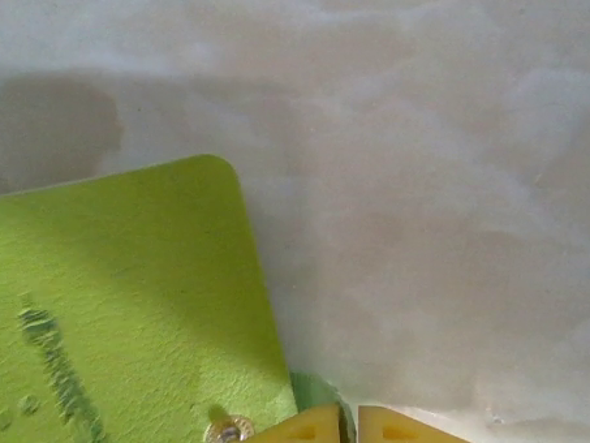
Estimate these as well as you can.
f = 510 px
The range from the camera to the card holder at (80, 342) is 3.3 inches.
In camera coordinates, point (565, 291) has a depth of 3.4 inches.
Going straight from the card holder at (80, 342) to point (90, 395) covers 0.4 inches.
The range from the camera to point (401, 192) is 3.5 inches.
